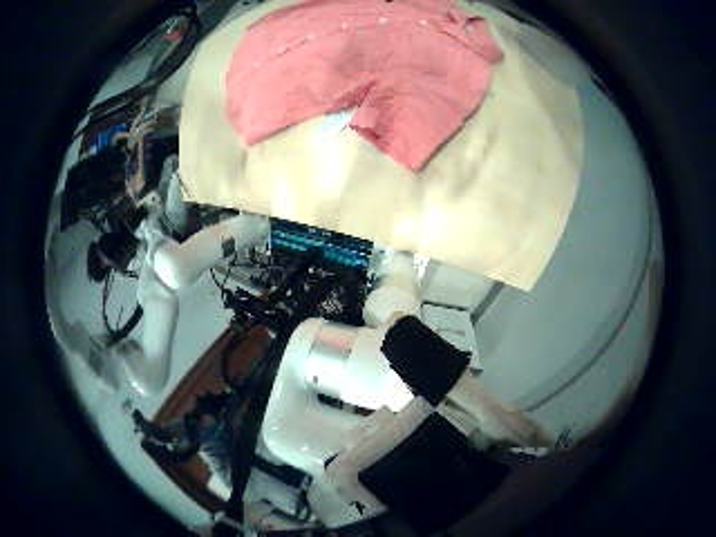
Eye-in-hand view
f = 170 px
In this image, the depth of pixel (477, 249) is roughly 0.300 m.
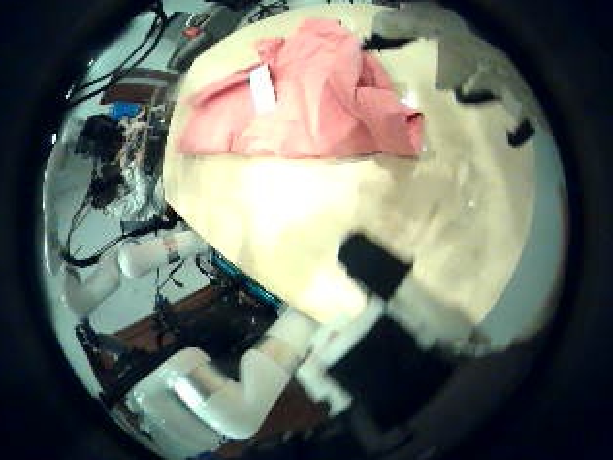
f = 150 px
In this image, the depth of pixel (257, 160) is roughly 0.266 m.
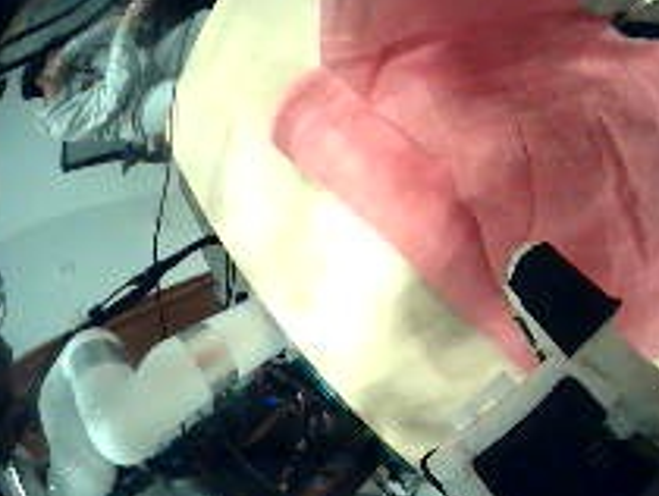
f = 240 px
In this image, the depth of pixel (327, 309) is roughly 0.247 m.
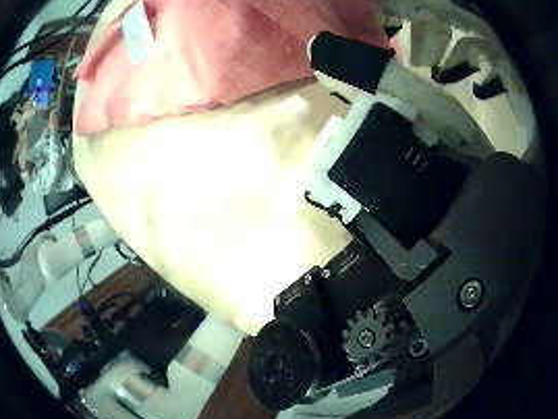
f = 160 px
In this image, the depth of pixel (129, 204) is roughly 0.207 m.
